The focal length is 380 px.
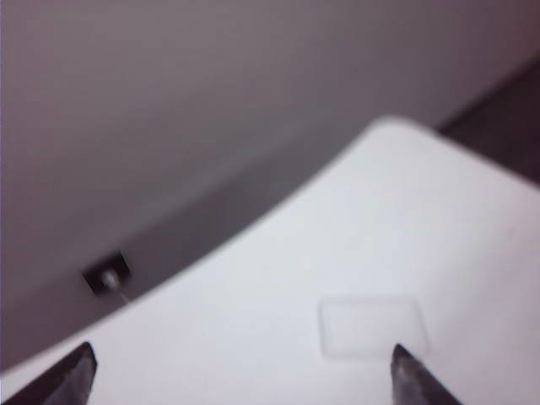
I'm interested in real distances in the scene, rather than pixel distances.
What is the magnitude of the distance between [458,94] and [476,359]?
4.874ft

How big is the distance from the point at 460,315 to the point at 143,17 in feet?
2.02

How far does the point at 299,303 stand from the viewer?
44.1 cm

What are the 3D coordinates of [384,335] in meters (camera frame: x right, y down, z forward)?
(0.115, 0.142, 0.413)

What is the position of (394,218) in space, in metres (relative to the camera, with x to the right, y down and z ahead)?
(0.162, 0.020, 0.529)

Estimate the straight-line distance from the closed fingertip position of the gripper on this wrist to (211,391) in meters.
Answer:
0.32

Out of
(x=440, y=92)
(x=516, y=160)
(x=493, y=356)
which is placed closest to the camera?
(x=493, y=356)

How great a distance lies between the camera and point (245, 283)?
0.46m

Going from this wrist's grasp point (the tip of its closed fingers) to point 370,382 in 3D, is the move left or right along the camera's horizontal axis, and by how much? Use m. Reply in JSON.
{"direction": "right", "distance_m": 0.102}

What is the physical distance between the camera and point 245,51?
77.7 cm

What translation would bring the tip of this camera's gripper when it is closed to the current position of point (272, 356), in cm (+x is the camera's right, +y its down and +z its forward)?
(0.4, 12.1, 30.5)

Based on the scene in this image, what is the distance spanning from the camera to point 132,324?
1.397 feet

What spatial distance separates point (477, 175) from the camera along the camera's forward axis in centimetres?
58.2

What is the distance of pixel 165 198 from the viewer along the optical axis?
0.85 meters

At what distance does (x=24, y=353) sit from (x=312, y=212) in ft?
2.35

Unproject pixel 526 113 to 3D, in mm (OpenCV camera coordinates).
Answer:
(1235, -446, 1902)

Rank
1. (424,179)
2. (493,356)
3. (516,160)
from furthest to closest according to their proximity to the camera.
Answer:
(516,160)
(424,179)
(493,356)

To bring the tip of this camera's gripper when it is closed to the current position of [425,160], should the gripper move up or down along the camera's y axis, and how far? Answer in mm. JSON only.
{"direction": "up", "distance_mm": 106}

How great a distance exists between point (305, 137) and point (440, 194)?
22.28 inches

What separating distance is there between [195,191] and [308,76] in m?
0.40

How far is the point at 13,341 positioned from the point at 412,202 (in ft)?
2.67

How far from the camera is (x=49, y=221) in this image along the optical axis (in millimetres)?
692

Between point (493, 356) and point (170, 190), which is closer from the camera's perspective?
point (493, 356)

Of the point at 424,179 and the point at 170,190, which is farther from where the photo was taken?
the point at 170,190

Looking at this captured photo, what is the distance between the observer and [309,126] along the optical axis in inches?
41.62

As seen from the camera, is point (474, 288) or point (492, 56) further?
point (492, 56)

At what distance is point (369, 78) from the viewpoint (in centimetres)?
112.2
